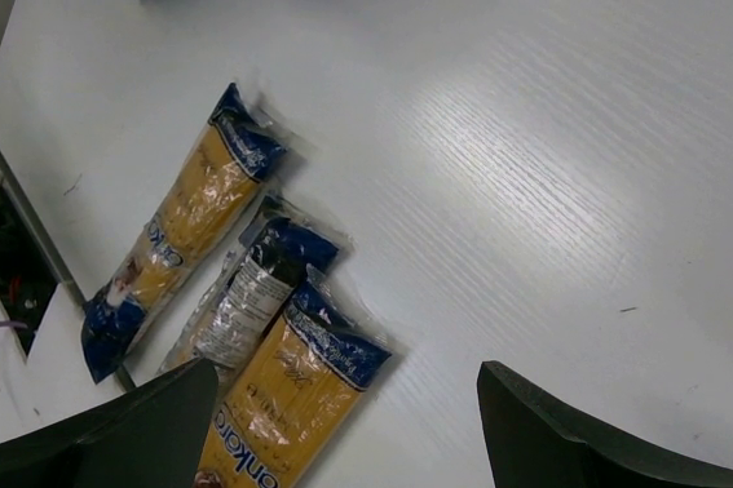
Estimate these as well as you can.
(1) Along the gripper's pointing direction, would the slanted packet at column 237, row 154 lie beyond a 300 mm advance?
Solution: No
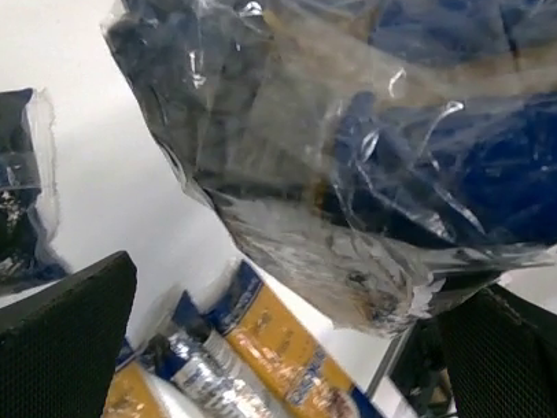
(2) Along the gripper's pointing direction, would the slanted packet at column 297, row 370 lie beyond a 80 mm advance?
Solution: Yes
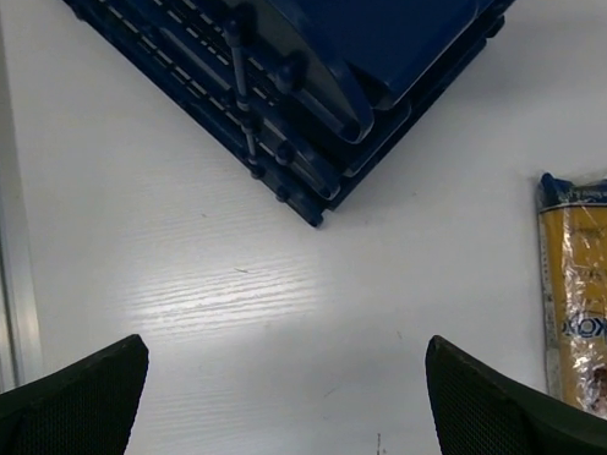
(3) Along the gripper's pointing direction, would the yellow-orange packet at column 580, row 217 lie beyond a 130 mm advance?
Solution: Yes
